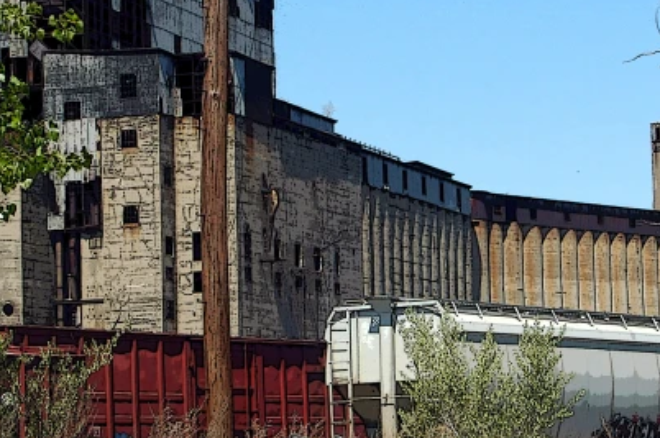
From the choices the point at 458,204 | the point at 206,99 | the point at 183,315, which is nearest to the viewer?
the point at 206,99

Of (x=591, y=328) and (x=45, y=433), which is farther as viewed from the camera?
(x=591, y=328)

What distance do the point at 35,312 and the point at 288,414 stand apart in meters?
32.8

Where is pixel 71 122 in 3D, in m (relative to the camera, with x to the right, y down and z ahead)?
(-10.48, -3.94, 59.62)

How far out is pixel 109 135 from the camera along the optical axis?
194ft

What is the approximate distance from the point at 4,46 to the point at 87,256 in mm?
11698

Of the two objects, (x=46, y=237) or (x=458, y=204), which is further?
(x=458, y=204)

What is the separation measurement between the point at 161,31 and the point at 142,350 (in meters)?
48.4

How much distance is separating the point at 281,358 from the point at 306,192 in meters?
35.1

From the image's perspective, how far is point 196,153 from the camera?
196 feet

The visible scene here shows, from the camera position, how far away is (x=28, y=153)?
11497 millimetres

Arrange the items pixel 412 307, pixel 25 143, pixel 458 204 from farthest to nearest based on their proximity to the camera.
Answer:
pixel 458 204 → pixel 412 307 → pixel 25 143

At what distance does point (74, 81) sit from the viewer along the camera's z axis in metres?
60.2

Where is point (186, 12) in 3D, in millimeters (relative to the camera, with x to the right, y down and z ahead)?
(-7263, -10499, 74058)

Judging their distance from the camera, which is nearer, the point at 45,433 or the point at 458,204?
the point at 45,433

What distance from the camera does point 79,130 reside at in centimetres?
5950

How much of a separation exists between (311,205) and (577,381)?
39.1 meters

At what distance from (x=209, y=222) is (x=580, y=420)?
9.93 m

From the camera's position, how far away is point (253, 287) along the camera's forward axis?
58.0 meters

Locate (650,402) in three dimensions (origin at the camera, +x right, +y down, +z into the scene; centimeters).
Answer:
(568, 326, 2522)

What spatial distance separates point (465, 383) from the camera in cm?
1958

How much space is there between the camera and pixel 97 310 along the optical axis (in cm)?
5785

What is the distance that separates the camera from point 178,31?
7338cm
